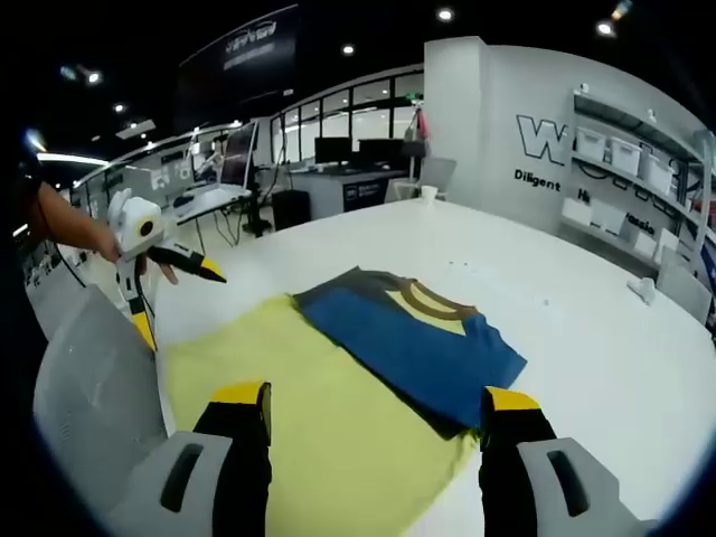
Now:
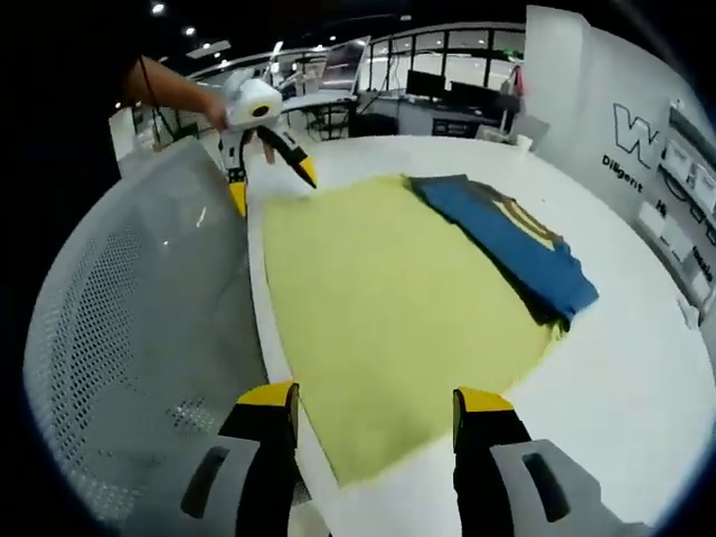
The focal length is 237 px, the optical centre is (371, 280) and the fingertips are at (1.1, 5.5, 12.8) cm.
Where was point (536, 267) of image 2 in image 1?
[438, 373]
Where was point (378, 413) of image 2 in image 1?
out of view
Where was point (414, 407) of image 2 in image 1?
out of view
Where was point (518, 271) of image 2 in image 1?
[413, 391]
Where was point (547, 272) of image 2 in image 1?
[453, 372]
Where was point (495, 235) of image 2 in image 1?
[385, 348]
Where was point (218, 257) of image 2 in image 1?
[139, 421]
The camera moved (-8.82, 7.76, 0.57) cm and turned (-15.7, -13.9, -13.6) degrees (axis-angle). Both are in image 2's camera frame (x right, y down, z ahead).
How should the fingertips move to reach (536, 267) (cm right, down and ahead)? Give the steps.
Match in image 1: (438, 373)
Lens distortion: too large to triangulate
Depth ≈ 24.7 cm
Right of the camera ≈ 20.9 cm
Down from the camera ≈ -1.6 cm
From the fingertips = (right, down, depth) - fingertips = (20.9, -1.6, 24.7) - (1.1, 5.5, 12.8) = (19.8, -7.1, 11.9) cm
Is that point where the fingertips would close? no
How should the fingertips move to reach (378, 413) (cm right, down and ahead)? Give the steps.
Match in image 1: out of view, so can't triangulate
Depth ≈ 14.8 cm
Right of the camera ≈ 0.5 cm
Down from the camera ≈ 9.4 cm
From the fingertips = (right, down, depth) - fingertips = (0.5, 9.4, 14.8) - (1.1, 5.5, 12.8) = (-0.6, 3.9, 2.0) cm
Is that point where the fingertips would close? no
